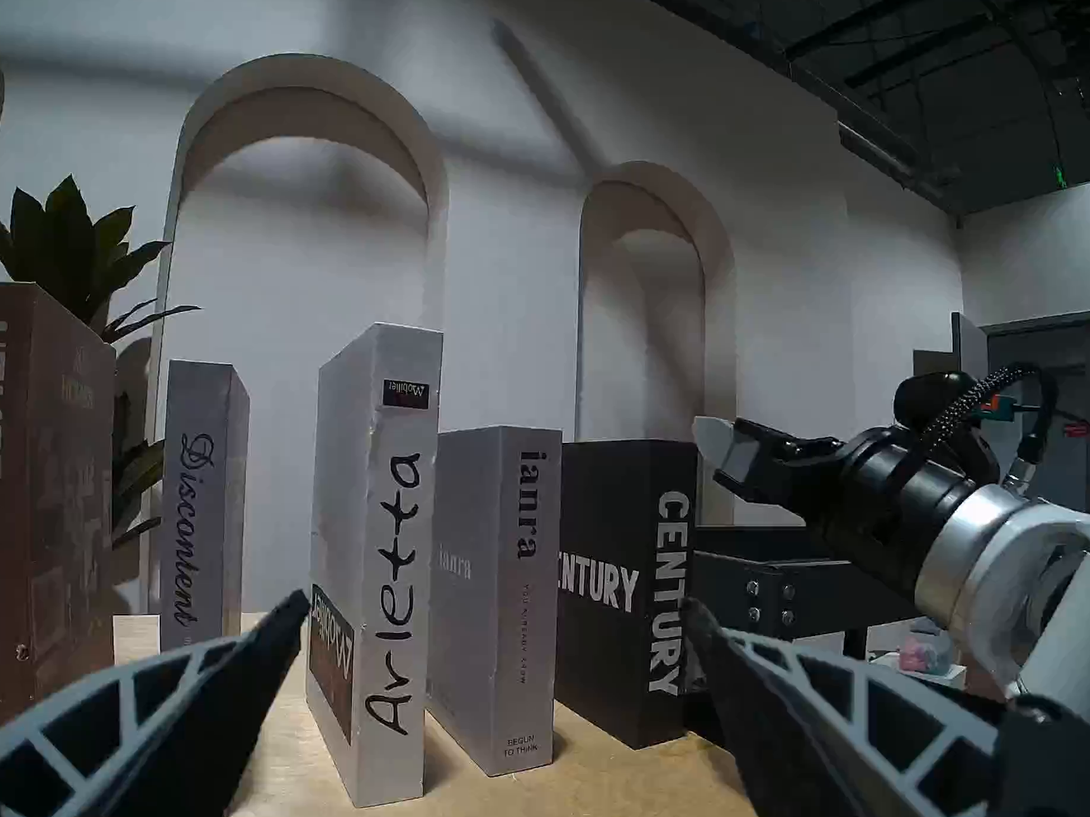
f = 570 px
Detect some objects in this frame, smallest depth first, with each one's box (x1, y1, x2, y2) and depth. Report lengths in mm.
gray book: [158, 360, 249, 650]; 278 mm
gray book: [306, 324, 442, 806]; 309 mm
gray book: [427, 427, 562, 776]; 356 mm
black book: [555, 440, 697, 748]; 416 mm

